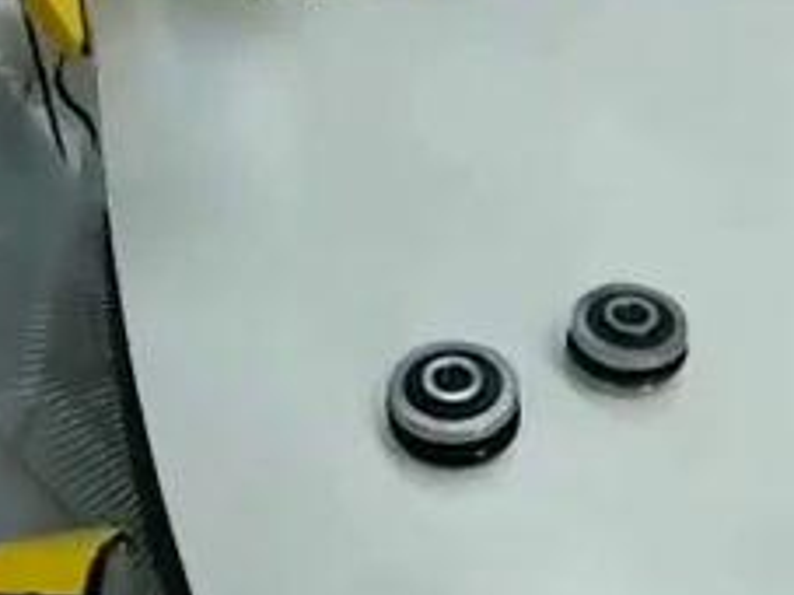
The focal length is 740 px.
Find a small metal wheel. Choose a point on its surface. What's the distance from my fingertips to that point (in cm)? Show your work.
Where the fingertips would meet: pixel (519, 536), depth ≈ 12.5 cm
Small metal wheel: pixel (452, 390), depth ≈ 23.0 cm
Ahead = object depth − fingertip depth = 23.0 − 12.5 = 10.5 cm
Right of the fingertips ≈ -1.8 cm
Down from the fingertips ≈ -0.1 cm
Straight-line distance = √(ahead² + right² + down²) = √(10.5² + (-1.8)² + (-0.1)²) = 10.7 cm
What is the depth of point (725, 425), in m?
0.240
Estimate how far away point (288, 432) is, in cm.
23.5
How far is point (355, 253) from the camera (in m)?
0.323
